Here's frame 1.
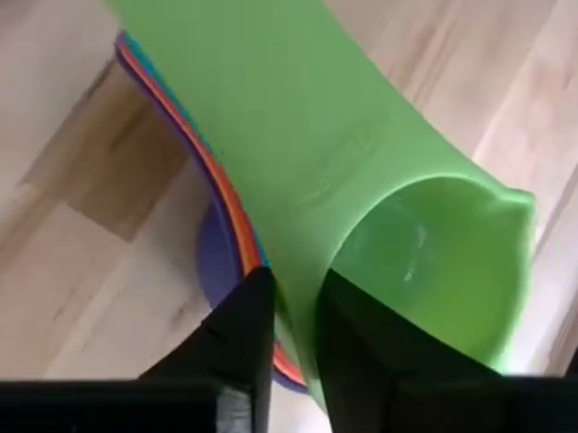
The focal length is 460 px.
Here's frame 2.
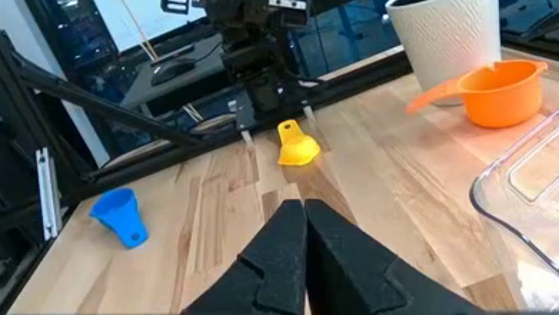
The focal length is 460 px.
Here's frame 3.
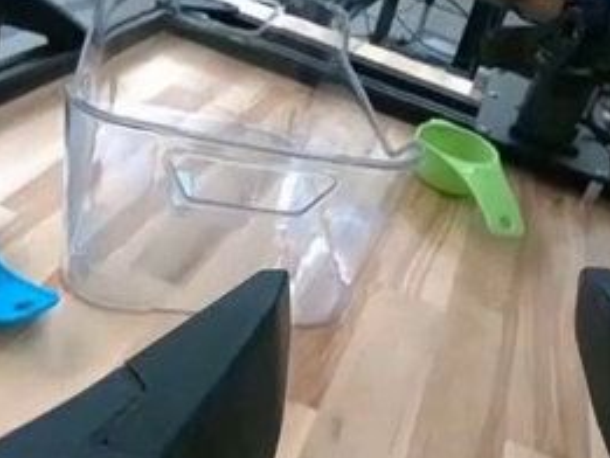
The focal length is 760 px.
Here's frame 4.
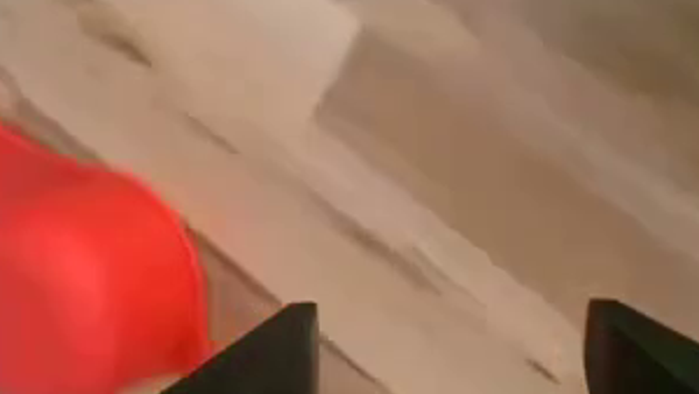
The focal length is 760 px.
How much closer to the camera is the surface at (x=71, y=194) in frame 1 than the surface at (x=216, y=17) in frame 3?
57.5 cm

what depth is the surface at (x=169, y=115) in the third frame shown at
roughly 57.4 cm

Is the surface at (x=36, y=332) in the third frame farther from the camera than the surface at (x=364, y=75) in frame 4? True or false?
true

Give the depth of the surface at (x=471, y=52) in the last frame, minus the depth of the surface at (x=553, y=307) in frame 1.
-13.0 cm

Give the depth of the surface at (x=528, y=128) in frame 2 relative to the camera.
roughly 47.9 cm

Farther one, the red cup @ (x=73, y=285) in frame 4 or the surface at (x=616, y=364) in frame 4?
the red cup @ (x=73, y=285) in frame 4

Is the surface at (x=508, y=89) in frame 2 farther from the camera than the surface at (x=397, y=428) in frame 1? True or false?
true

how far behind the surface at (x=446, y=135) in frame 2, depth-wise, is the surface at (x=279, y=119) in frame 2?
roughly 22.2 cm

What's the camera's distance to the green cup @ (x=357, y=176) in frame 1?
roughly 9.6 cm

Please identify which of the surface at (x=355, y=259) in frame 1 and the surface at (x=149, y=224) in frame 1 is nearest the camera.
the surface at (x=355, y=259) in frame 1

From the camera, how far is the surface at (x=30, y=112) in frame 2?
roughly 71.2 cm

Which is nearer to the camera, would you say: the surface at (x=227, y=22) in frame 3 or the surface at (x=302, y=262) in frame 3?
the surface at (x=302, y=262) in frame 3

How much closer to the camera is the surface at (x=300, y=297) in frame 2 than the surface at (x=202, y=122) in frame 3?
51.3 cm

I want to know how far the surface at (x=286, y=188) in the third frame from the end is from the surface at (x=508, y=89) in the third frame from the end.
roughly 25.9 cm

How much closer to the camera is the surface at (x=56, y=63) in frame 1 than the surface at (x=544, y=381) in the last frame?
6.2 cm

